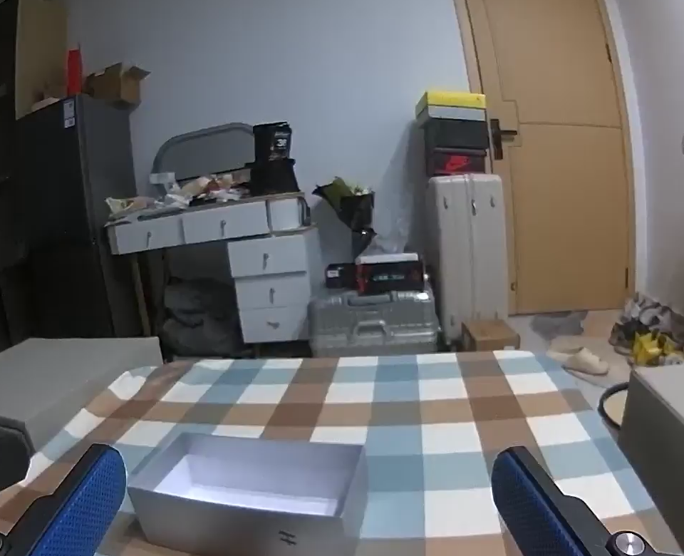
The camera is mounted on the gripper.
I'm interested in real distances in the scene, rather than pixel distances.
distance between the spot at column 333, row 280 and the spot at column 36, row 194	1.62 meters
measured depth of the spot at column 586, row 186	2.06 meters
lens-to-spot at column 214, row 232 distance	1.81 meters
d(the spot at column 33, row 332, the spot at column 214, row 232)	1.36 meters
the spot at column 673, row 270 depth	1.78 meters
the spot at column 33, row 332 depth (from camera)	2.09 meters
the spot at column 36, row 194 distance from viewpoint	1.86 meters
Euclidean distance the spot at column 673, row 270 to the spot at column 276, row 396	2.16 meters
